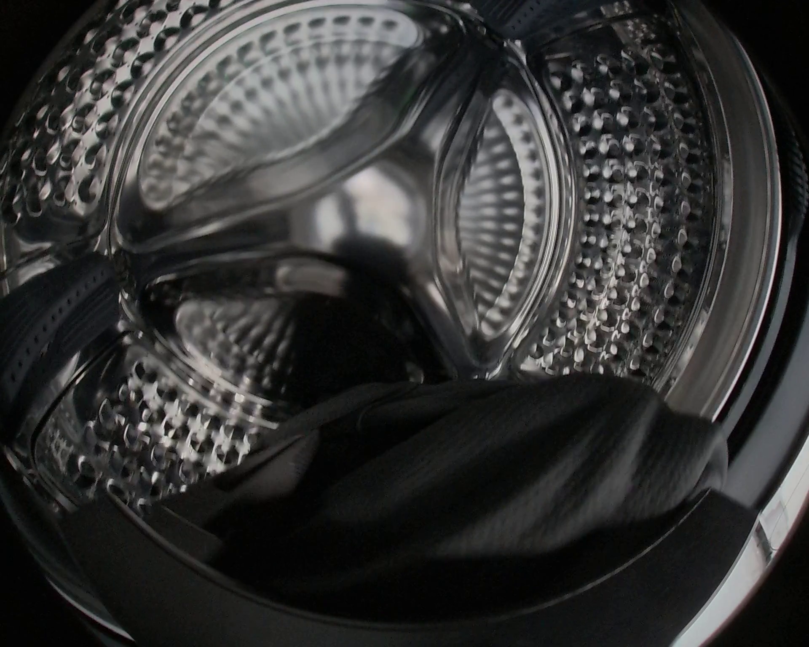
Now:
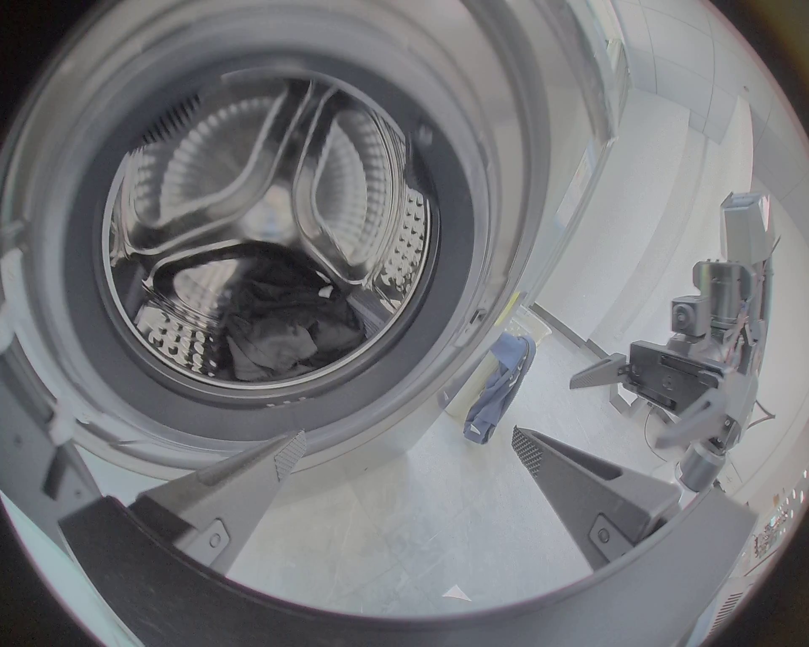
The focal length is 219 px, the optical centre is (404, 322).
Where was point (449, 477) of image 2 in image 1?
out of view
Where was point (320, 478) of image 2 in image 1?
out of view
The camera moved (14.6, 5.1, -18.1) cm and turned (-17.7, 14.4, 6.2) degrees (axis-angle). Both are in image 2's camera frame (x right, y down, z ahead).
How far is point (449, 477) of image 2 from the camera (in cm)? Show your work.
Same point in image 1: out of view, so can't triangulate
Depth by eye ≈ 51.1 cm
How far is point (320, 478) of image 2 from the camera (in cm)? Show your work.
Same point in image 1: out of view, so can't triangulate
Depth by eye ≈ 31.3 cm
